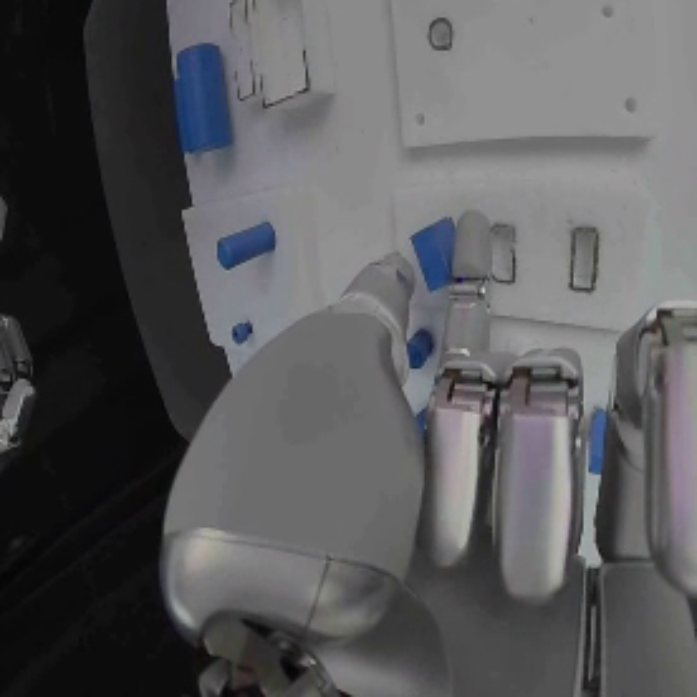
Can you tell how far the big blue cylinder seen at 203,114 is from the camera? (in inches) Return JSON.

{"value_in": 7.6}

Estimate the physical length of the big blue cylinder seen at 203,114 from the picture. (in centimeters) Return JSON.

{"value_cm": 5.9}

